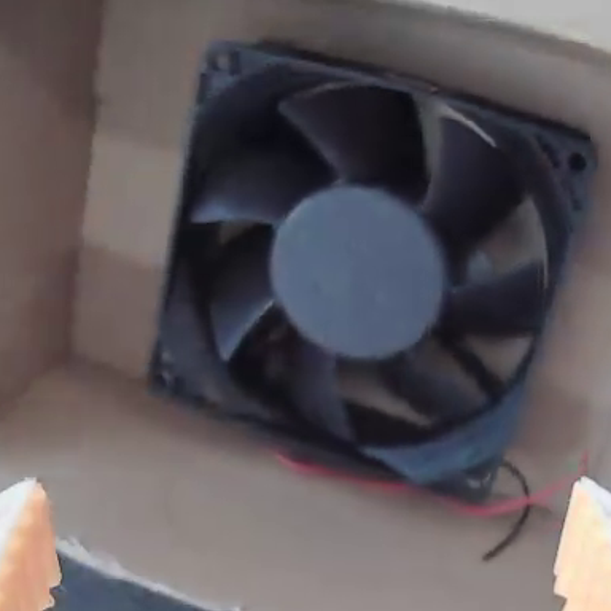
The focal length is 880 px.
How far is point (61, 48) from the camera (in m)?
0.20
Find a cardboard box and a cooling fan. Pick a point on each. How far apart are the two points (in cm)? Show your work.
Cardboard box: pixel (35, 88), depth: about 20.0 cm
Cooling fan: pixel (374, 229), depth: about 19.2 cm
Gap across the image: about 9.1 cm
Depth gap = 20.0 - 19.2 = 0.8 cm
Straight-line distance = sqrt(gap across the image^2 + depth gap^2) = sqrt(9.1^2 + 0.8^2) = 9.1 cm
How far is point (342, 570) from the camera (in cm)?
20.2
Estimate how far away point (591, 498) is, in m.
0.13
